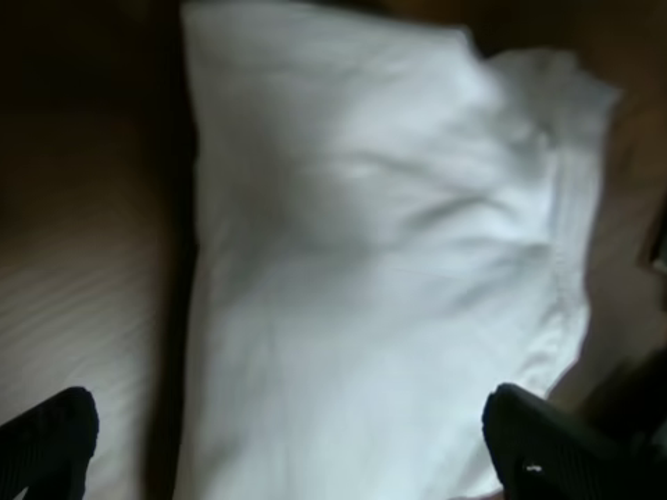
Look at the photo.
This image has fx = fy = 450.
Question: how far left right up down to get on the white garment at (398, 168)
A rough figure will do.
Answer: Right by 4 centimeters and up by 2 centimeters

